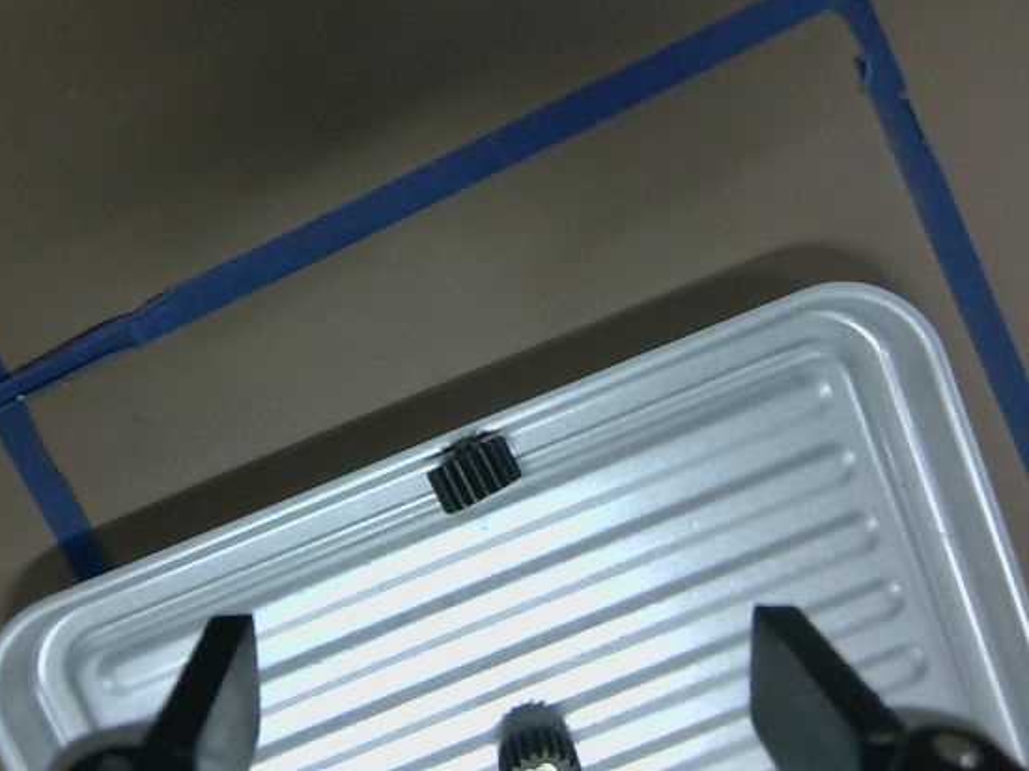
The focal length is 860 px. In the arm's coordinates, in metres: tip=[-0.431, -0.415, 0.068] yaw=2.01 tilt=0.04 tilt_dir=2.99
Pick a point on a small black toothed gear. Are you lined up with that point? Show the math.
Small black toothed gear: at (475, 476)
Where the gripper would land: (477, 533)
Error right in the picture ≈ -0.001 m
Error up in the picture ≈ 0.016 m
Picture right, in the arm's axes = (cos(yaw), sin(yaw)) = (cos(2.01), sin(2.01)) = (-0.425, 0.905)
Picture up, in the arm's axes = (-sin(yaw), cos(yaw)) = (-0.905, -0.425)
Move = error right × picture right + error up × picture up = -0.001 × (-0.425, 0.905) + 0.016 × (-0.905, -0.425) = (-0.014, -0.008) m
Goal = tip + move = (-0.431, -0.415) + (-0.014, -0.008) = (-0.445, -0.423) m
Distance to move = √((-0.014)² + (-0.008)²) = 0.016 m
Lined up (within 0.02 m)? 0.016 < 0.02, so yes
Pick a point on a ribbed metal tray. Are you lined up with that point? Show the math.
Ribbed metal tray: at (766, 417)
Where the gripper would land: (477, 533)
Error right in the picture ≈ 0.074 m
Error up in the picture ≈ 0.029 m
Picture right, in the arm's axes = (cos(yaw), sin(yaw)) = (cos(2.01), sin(2.01)) = (-0.425, 0.905)
Picture up, in the arm's axes = (-sin(yaw), cos(yaw)) = (-0.905, -0.425)
Move = error right × picture right + error up × picture up = 0.074 × (-0.425, 0.905) + 0.029 × (-0.905, -0.425) = (-0.058, 0.055) m
Goal = tip + move = (-0.431, -0.415) + (-0.058, 0.055) = (-0.489, -0.360) m
Distance to move = √((-0.058)² + 0.055²) = 0.080 m
Lined up (within 0.02 m)? 0.080 ≥ 0.02, so no
